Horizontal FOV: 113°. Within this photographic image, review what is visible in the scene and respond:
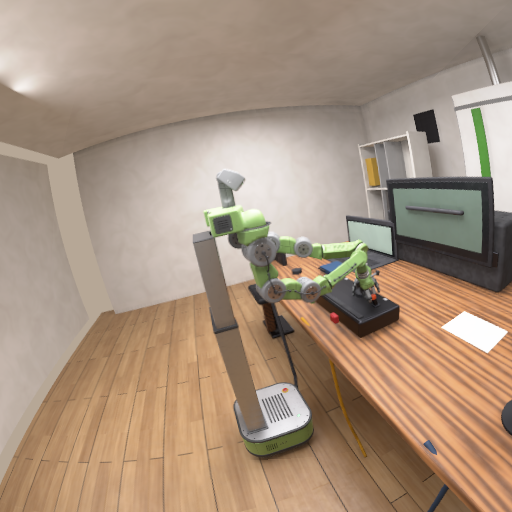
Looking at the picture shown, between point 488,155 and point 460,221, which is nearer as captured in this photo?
point 460,221

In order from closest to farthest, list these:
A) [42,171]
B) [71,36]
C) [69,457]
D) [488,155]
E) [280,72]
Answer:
[71,36] → [69,457] → [488,155] → [280,72] → [42,171]

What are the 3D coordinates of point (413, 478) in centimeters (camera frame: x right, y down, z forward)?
(87.4, 123.5, 86.5)

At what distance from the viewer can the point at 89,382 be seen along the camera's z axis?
7.433 ft

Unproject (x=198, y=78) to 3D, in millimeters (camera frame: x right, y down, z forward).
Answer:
(-651, -2011, 2412)

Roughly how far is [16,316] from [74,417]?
148.5cm

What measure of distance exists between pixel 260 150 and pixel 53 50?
3.581m

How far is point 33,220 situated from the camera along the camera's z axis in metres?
2.895

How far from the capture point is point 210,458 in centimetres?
134.2

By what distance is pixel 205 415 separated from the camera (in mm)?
1756

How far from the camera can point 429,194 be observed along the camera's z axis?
4.748ft

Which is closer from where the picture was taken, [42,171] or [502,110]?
[502,110]

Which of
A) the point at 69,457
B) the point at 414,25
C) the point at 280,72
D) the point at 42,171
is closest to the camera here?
the point at 69,457

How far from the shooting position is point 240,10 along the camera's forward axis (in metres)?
1.317

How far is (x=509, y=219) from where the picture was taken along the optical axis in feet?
3.294

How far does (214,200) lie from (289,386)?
3321mm

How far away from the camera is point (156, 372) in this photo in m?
2.399

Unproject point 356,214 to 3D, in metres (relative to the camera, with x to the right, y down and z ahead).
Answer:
(2.035, -0.840, 4.938)

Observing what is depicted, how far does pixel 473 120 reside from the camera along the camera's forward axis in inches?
73.40

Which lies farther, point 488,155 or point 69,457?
point 488,155

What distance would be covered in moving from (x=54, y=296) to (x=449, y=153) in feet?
21.027

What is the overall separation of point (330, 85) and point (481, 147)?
2.360m

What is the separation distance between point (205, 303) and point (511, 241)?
3883 mm
